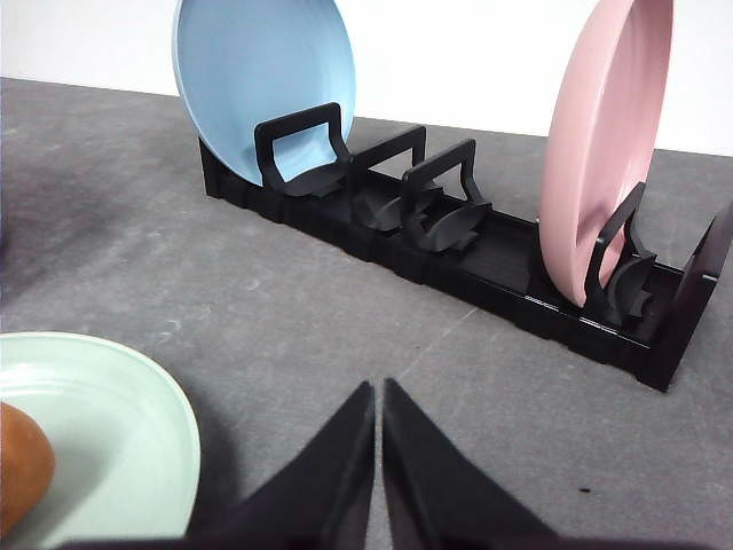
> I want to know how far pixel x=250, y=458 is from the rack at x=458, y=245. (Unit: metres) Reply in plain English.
The actual distance between pixel x=250, y=458 and the rack at x=458, y=245 is close to 0.234 m.
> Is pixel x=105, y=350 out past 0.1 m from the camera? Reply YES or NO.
YES
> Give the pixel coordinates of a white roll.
I don't see any white roll in this image.
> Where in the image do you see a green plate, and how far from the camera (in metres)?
x=104, y=425, 0.252 m
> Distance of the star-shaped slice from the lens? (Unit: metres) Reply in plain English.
The camera can't see the star-shaped slice from here.
